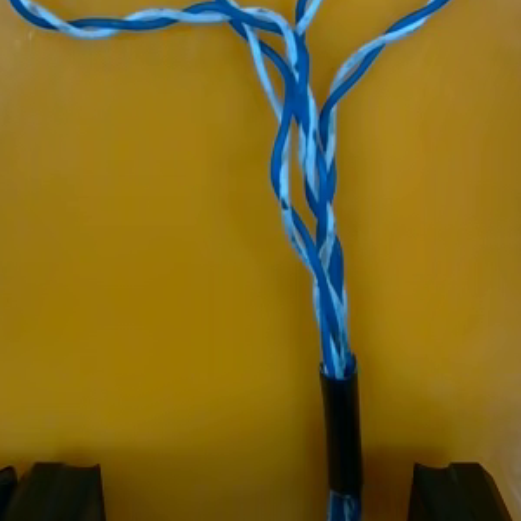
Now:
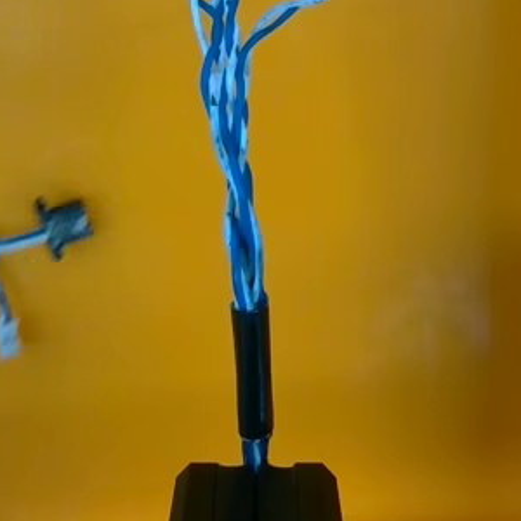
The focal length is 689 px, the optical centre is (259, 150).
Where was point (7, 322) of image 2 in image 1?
out of view
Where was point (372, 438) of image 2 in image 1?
out of view
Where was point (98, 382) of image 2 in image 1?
out of view
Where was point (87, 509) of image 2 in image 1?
out of view
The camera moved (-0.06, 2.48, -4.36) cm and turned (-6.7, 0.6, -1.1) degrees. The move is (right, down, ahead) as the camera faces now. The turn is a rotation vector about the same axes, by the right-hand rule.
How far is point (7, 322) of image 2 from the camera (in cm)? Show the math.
Match in image 1: out of view, so can't triangulate
Depth ~ 15.8 cm
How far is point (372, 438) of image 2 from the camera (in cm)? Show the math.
Match in image 1: out of view, so can't triangulate
Depth ~ 17.6 cm
